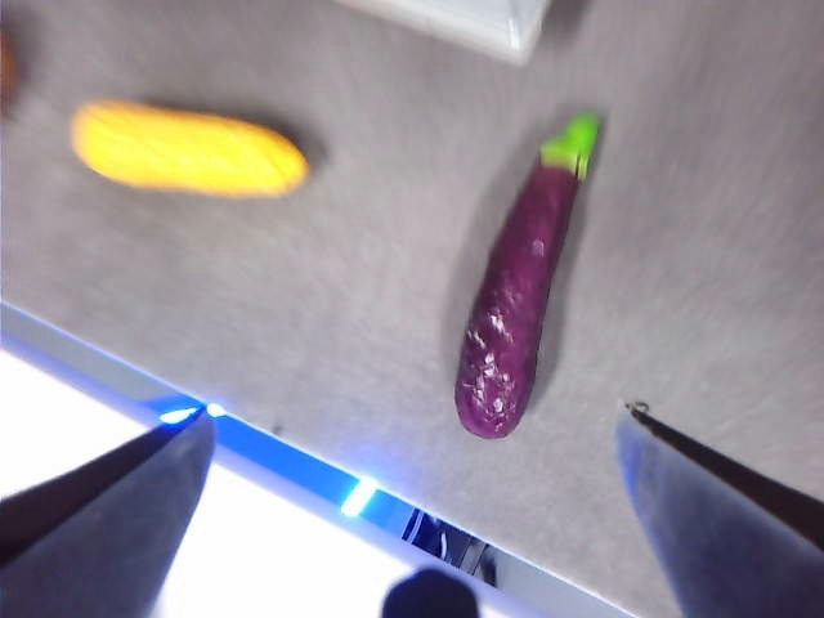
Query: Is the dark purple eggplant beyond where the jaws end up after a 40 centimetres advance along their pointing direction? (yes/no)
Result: No.
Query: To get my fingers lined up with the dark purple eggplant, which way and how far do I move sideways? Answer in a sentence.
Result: Seen from the wrist camera, the dark purple eggplant is offset from the fingertips by 4.5 centimetres to the right.
